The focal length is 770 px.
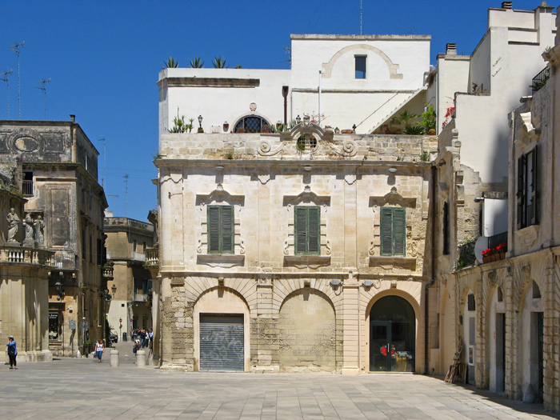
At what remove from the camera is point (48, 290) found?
4500cm

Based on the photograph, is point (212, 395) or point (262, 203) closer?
point (212, 395)

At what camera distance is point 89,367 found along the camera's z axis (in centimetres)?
3606

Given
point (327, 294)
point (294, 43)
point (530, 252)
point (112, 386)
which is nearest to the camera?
point (530, 252)

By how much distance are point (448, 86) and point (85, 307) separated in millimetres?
28474

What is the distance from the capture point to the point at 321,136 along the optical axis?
31.7 meters

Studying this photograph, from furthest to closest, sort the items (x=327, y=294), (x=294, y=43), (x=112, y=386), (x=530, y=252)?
(x=294, y=43) → (x=327, y=294) → (x=112, y=386) → (x=530, y=252)

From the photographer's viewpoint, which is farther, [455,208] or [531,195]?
[455,208]

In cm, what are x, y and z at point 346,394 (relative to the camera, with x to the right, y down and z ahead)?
(198, 548, 2297)

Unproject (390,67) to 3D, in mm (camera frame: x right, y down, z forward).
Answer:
(5312, -6827, 37125)

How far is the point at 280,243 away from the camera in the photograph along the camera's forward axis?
3133 centimetres

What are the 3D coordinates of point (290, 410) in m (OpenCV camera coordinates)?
(0.25, 5.04, 19.45)

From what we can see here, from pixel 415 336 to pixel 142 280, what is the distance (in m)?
49.8

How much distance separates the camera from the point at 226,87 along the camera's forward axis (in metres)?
36.4

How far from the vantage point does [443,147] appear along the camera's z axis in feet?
99.9

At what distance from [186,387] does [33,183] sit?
25237 millimetres

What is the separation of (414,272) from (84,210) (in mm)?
25815

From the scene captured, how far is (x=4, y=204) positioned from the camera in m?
40.6

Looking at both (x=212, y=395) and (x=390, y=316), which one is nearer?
(x=212, y=395)

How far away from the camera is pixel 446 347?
30.0 metres

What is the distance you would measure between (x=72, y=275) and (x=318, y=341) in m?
20.9

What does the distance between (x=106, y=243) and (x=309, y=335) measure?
158 ft

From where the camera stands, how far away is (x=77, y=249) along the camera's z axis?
1854 inches
